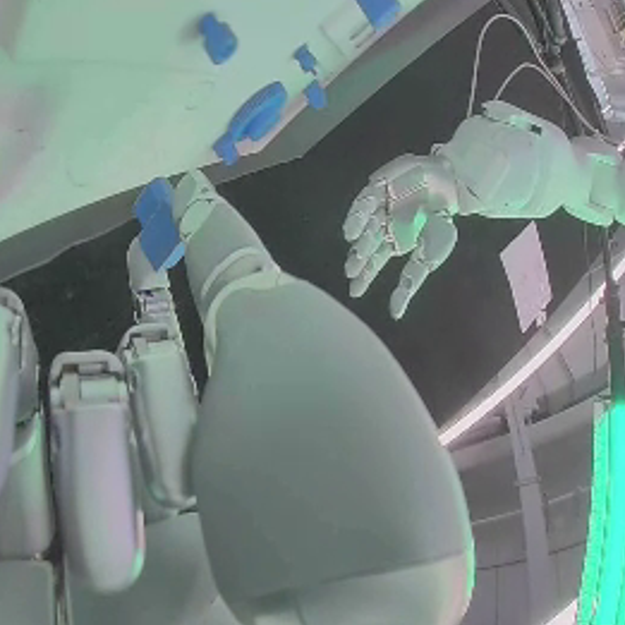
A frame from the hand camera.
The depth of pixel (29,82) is 71 millimetres.
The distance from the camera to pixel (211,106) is 214 millimetres.
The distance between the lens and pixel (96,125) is 126 millimetres.
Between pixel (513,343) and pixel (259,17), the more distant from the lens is pixel (513,343).
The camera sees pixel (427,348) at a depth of 1247 millimetres.
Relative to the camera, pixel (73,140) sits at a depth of 118 millimetres.
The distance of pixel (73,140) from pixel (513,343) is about 1554 millimetres.
